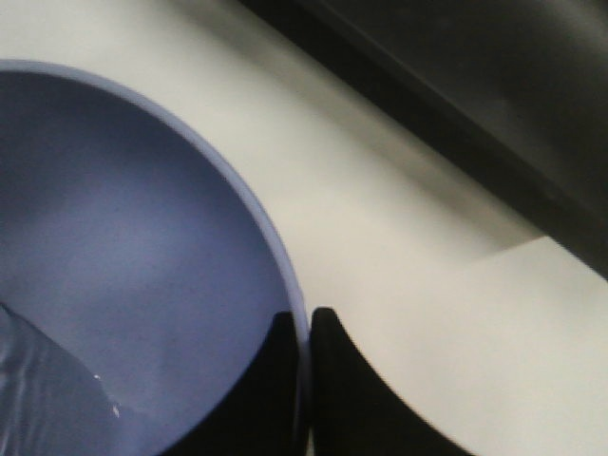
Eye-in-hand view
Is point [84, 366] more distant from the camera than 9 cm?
yes

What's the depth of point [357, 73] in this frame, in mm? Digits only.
226

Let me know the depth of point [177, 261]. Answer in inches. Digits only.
6.8

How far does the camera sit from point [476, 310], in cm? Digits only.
37.8

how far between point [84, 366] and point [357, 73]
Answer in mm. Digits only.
175

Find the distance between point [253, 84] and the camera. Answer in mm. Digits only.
294

